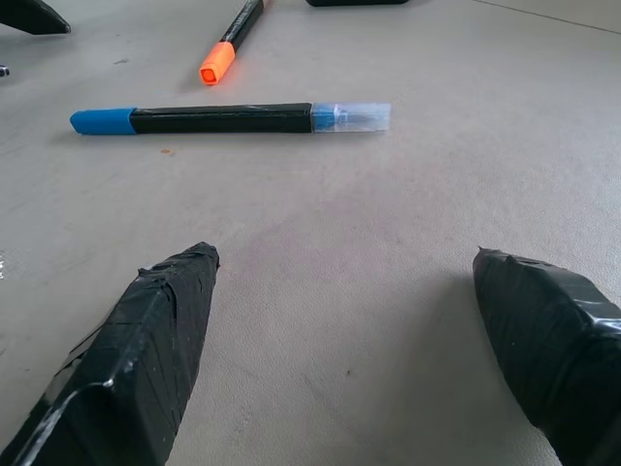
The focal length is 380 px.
Estimate the real-world distance between the spot at x=110, y=240 and the spot at x=420, y=388. -> 11.0 cm
distance the spot at x=290, y=73 and the spot at x=516, y=262 -> 16.4 cm
Estimate how far from the lens the spot at x=502, y=165 is. -> 13.7 cm
What's the z-distance of the spot at x=110, y=105 from the camera? -> 20.3 cm
What distance separates the spot at x=110, y=240 from the camera? -> 13.2 cm
How far would I have to move to get from the spot at x=502, y=165 to the spot at x=58, y=247 in a straight line? -> 16.1 cm
What distance separates the spot at x=516, y=262 from the camera? -> 7.8 cm
